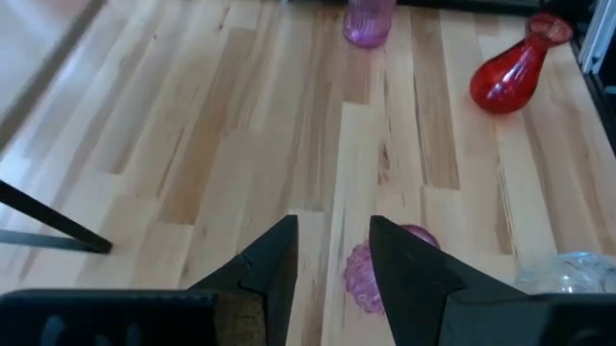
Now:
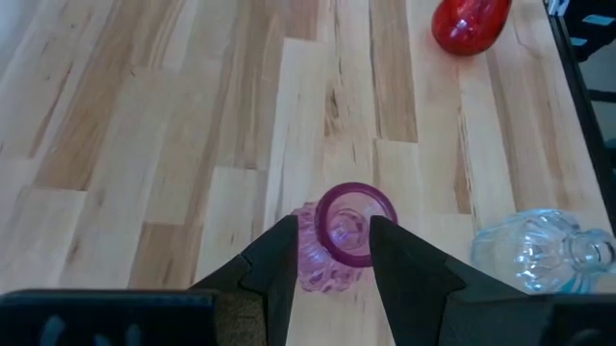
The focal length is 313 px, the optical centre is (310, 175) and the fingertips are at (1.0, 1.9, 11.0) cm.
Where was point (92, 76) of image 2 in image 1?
[198, 136]
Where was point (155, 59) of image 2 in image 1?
[243, 121]
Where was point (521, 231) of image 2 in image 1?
[559, 272]
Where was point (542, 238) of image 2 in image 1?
[579, 279]
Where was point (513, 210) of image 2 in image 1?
[554, 252]
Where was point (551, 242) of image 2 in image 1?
[588, 283]
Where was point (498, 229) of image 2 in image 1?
[538, 269]
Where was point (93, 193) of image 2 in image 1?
[199, 227]
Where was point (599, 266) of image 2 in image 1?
out of view
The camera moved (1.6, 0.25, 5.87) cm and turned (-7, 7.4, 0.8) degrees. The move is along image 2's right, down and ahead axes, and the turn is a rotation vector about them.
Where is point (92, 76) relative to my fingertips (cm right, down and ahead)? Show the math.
In image 1: (198, 136)
Lens distortion: small
With the camera's turn undone = (198, 136) rotated by (7, -7.4, -0.8) degrees = (146, 95)
Disparity in x = 146 − 92 = 54 px
Pixels from centre = 146 − 310 = -164 px
Depth = (focal length × move right − pixels from centre × move ahead) ÷ disparity = (313 × 1.6 − (-164) × 5.87) ÷ 54 = (500.8 − (-962.68)) ÷ 54 = 1463.48 ÷ 54 = 27.1 cm
Right of the camera ≈ -19.1 cm
Down from the camera ≈ -8.7 cm
From the fingertips = (right, down, depth) − fingertips = (-19.1, -8.7, 27.1) − (1.0, 1.9, 11.0) = (-20.1, -10.6, 16.1) cm
Between the fingers? no
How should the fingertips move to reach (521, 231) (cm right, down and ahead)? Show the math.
In image 1: (559, 272)
Lens distortion: small
With the camera's turn undone = (559, 272) rotated by (7, -7.4, -0.8) degrees = (494, 222)
Disparity in x = 494 − 521 = -27 px
Pixels from centre = 494 − 310 = 184 px
Depth = (focal length × move right − pixels from centre × move ahead) ÷ disparity = (313 × 1.6 − 184 × 5.87) ÷ (-27) = (500.8 − 1080.08) ÷ (-27) = -579.28 ÷ (-27) = 21.5 cm
Right of the camera ≈ 14.7 cm
Down from the camera ≈ 3.9 cm
From the fingertips = (right, down, depth) − fingertips = (14.7, 3.9, 21.5) − (1.0, 1.9, 11.0) = (13.7, 2.0, 10.5) cm
Between the fingers? no
